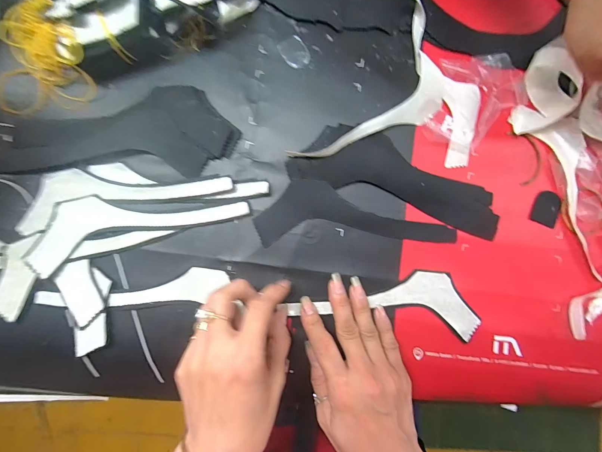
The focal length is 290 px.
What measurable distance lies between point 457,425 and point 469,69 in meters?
1.247

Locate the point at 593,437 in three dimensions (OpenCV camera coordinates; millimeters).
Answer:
(1023, 737, 1013)

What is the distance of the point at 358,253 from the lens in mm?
280

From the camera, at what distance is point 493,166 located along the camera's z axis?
27.8 cm

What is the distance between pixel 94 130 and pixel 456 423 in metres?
1.341

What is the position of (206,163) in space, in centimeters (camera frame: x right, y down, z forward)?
(-8.8, -5.9, 27.5)

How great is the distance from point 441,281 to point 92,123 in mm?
351

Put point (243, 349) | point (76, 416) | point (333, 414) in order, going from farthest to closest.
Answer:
1. point (76, 416)
2. point (333, 414)
3. point (243, 349)

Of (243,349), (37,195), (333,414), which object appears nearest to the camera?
(243,349)

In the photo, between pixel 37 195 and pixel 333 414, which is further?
pixel 37 195

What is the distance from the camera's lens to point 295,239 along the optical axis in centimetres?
27.5

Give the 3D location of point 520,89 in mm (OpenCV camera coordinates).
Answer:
(219, -135, 278)

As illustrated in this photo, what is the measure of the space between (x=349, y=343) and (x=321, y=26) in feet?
0.977

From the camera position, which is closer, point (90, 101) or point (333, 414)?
point (333, 414)

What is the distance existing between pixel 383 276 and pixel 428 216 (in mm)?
72

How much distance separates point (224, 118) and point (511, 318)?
1.097ft

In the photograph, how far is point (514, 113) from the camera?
27.7 cm

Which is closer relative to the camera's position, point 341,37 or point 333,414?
point 333,414

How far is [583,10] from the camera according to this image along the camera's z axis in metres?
0.200

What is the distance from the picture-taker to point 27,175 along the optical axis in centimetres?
26.6

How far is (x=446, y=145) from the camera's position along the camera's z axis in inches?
10.92

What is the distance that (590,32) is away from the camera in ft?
0.645

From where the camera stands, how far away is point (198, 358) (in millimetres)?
213
